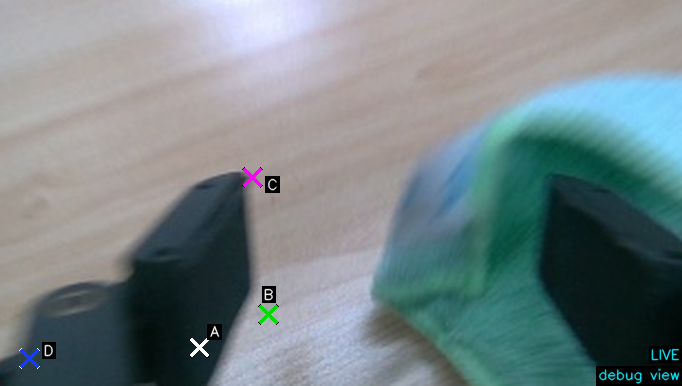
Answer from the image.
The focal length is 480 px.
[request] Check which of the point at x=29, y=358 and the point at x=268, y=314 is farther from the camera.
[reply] Of the pair the point at x=29, y=358 and the point at x=268, y=314, the one farther out is the point at x=268, y=314.
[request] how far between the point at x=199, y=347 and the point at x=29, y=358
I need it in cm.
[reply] The direct distance between the point at x=199, y=347 and the point at x=29, y=358 works out to 2 cm.
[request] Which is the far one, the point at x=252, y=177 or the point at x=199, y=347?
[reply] In this photo, of the point at x=252, y=177 and the point at x=199, y=347, the more distant one is the point at x=252, y=177.
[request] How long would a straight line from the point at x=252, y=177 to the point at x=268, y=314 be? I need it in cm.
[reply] As the crow flies, the point at x=252, y=177 to the point at x=268, y=314 is 6 cm.
